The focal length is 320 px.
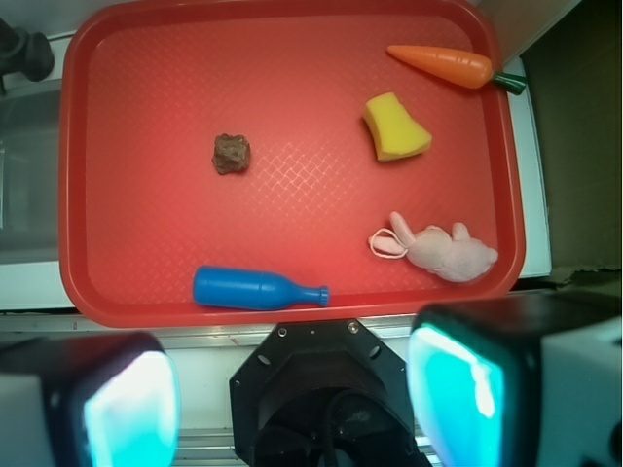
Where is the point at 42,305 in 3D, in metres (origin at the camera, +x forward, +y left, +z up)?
(0.308, 0.258, -0.068)

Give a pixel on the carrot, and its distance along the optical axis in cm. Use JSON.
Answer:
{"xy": [443, 65], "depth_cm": 29.9}

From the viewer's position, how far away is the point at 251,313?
0.917ft

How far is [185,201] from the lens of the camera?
0.305 m

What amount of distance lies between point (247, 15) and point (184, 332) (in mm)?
319

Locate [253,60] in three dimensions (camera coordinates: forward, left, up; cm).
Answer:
(31.3, 4.2, 17.6)

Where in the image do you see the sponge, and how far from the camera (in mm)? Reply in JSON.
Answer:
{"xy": [396, 127], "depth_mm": 293}

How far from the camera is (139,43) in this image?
31.5 centimetres

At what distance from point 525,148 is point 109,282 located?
1.415 feet

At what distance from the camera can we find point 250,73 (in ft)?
1.025

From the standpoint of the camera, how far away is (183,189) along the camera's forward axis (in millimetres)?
306

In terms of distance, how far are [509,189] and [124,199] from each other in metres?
0.367

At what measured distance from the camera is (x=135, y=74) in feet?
1.025

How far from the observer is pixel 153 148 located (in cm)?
30.8

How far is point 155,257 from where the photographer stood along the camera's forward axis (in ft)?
0.988

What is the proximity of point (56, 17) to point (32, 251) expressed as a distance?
250 mm
